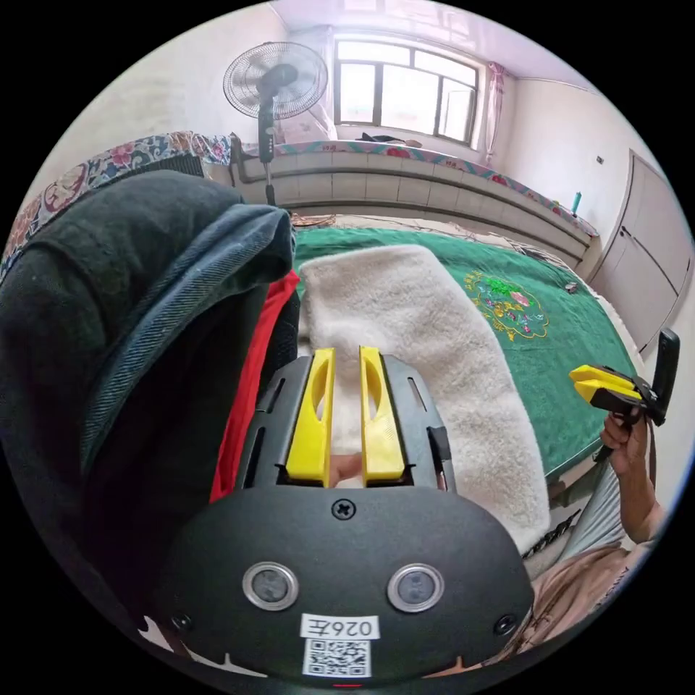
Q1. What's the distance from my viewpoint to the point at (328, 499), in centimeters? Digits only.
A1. 4.8

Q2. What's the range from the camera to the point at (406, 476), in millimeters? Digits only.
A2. 63

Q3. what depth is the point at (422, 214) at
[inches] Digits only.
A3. 53.9

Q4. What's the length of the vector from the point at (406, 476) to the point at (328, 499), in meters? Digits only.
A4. 0.030

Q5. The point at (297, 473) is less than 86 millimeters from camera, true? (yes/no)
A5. Yes.

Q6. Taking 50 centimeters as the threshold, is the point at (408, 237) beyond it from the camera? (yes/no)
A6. Yes.

